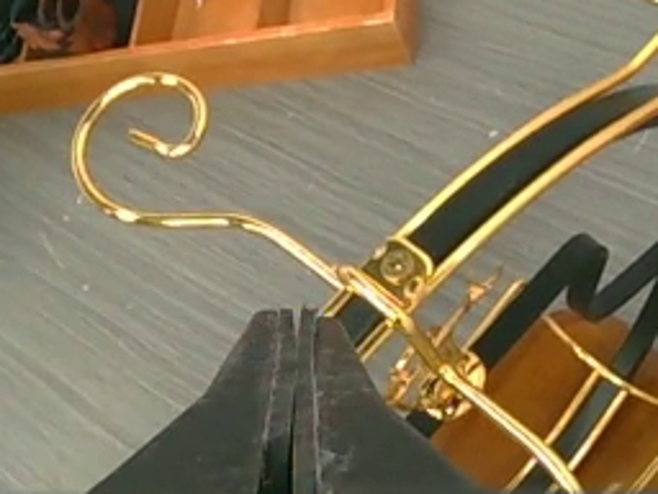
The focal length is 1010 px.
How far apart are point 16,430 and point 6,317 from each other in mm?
77

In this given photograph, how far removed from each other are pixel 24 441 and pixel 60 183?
17.4 centimetres

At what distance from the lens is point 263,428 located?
0.10 meters

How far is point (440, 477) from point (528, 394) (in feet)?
1.39

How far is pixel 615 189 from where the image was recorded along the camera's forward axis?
1.789 ft

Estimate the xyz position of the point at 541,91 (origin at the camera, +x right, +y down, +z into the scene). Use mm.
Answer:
(122, -90, 584)

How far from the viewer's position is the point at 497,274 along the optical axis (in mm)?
541

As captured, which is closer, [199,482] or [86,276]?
[199,482]

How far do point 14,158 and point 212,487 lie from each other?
0.65 m

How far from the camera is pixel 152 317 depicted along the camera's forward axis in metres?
0.60

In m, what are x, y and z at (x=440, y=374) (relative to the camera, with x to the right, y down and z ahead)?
(0.028, 0.032, 0.254)

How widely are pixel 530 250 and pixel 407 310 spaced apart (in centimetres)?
32.2

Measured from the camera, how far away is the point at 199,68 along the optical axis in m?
0.64

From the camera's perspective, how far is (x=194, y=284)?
60.7 cm

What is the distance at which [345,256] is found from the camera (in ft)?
1.91

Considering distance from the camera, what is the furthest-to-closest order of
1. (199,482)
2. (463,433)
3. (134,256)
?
(134,256), (463,433), (199,482)

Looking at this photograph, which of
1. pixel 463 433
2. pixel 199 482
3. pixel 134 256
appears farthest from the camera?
pixel 134 256

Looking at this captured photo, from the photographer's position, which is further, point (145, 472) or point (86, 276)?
point (86, 276)

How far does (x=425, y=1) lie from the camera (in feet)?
2.09

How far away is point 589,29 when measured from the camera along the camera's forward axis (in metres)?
0.59

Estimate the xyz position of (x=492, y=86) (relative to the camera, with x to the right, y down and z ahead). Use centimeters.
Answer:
(9.6, -9.5, 59.6)

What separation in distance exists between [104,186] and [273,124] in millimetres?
121
